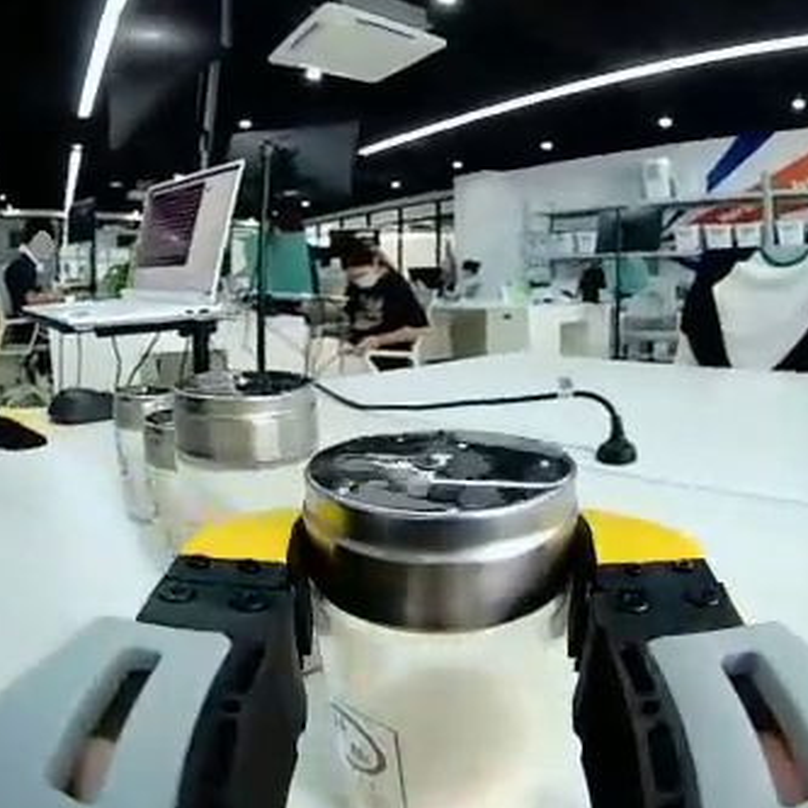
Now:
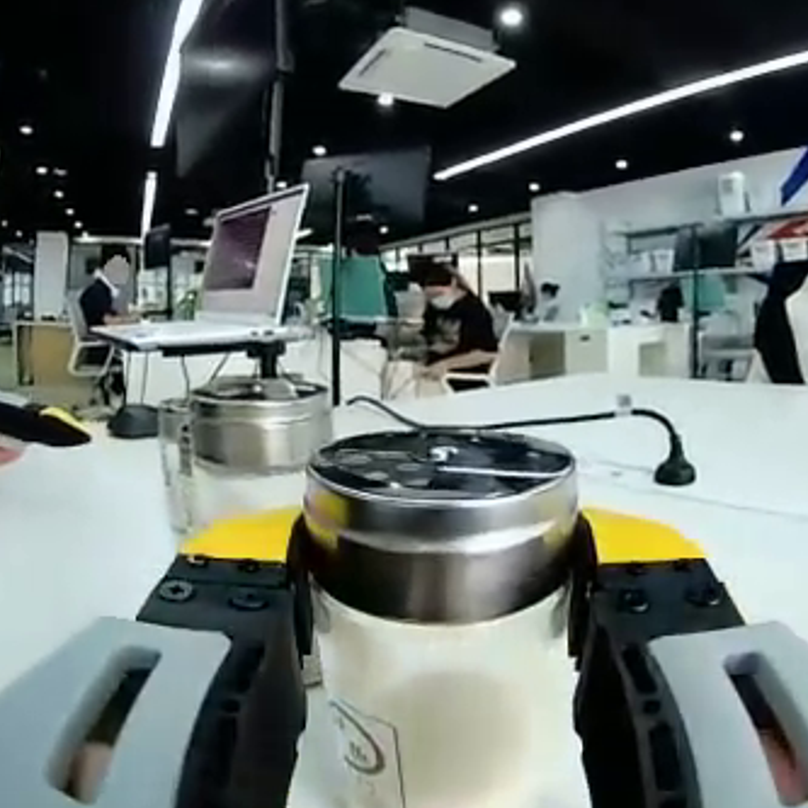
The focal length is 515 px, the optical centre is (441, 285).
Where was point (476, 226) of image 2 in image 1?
[398, 203]
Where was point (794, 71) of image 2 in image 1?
[729, 64]
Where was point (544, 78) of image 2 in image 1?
[474, 58]
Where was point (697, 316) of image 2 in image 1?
[619, 297]
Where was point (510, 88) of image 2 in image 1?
[439, 66]
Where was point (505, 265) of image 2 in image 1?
[426, 242]
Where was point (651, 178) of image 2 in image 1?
[576, 160]
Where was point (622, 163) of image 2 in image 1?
[547, 145]
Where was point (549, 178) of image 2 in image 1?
[473, 157]
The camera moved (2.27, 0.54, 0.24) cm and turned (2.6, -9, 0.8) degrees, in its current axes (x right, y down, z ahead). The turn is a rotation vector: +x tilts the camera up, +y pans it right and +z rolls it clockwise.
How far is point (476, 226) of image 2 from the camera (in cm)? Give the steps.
Match in image 1: (398, 203)
Lens distortion: small
Corrected for the turn = (398, 203) rotated by (-2.6, 9, -0.8) degrees = (478, 227)
Disparity in x = 478 - 476 = 2 px, too small to triangulate
Depth by eye: about 597.3 cm
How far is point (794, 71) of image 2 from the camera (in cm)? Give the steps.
Match in image 1: (729, 64)
Lens distortion: too large to triangulate
Depth by eye: about 342.2 cm
